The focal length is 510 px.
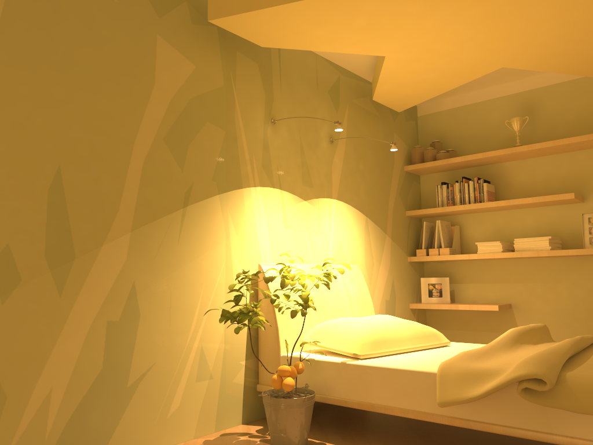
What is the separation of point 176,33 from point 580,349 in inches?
101

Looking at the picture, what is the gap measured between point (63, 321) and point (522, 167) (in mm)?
3566

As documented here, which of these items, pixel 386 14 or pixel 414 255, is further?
pixel 414 255

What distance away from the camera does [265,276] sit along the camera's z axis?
295 cm

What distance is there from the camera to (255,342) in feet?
9.76

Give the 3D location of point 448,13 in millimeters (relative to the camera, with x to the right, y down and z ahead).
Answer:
(790, -1084, 2668)

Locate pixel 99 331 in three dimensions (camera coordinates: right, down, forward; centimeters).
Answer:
(-87, 48, 226)

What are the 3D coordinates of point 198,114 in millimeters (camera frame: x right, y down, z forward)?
(-534, -588, 2795)

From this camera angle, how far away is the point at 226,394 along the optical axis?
2.78 meters

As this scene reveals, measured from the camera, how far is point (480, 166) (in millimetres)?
4389

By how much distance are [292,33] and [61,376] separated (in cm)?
207

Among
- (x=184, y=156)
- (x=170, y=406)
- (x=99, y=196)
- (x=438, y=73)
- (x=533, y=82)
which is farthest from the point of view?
(x=533, y=82)

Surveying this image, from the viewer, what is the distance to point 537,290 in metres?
4.03

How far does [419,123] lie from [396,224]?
3.60 feet

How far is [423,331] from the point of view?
117 inches

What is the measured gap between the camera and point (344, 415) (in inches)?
119

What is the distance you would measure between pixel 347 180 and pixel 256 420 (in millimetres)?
1810

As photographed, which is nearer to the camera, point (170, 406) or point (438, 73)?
point (170, 406)

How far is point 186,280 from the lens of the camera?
8.68 feet

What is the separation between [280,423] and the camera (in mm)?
2357

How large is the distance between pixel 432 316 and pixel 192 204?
273 cm

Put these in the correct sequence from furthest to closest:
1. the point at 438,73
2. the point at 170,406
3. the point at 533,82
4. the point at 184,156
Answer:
the point at 533,82 > the point at 438,73 > the point at 184,156 > the point at 170,406

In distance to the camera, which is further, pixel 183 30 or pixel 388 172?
pixel 388 172
